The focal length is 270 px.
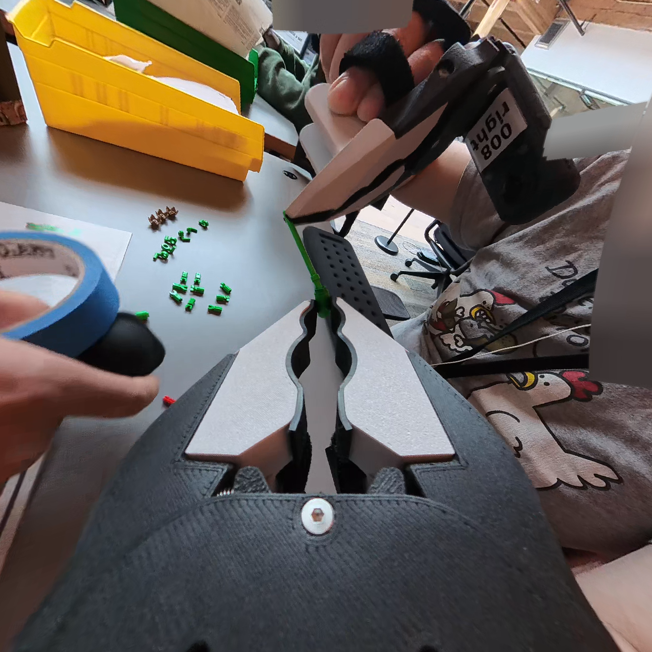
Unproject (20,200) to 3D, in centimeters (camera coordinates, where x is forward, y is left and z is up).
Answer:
(27.4, 30.6, 12.6)

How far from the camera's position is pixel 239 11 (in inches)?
22.25

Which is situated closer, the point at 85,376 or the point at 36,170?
the point at 85,376

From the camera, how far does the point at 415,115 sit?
0.13m

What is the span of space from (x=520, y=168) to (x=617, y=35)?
668.3 centimetres

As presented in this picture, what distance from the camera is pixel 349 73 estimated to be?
0.14 meters

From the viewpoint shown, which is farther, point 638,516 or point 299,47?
point 299,47

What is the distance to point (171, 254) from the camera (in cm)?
31.9

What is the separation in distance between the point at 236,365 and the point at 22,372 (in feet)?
0.28

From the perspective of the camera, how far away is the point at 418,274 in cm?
208.5

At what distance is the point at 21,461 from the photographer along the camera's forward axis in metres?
0.12

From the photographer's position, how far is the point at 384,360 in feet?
0.30

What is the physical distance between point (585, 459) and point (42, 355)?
15.18 inches

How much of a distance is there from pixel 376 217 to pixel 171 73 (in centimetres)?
253.8

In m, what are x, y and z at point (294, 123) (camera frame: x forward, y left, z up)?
(0.859, 0.099, 0.636)

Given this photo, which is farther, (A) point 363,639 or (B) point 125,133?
(B) point 125,133

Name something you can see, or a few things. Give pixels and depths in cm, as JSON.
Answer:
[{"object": "green lego rod", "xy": [317, 282], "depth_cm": 14.2}]

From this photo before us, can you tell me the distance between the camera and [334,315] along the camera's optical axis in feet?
0.40
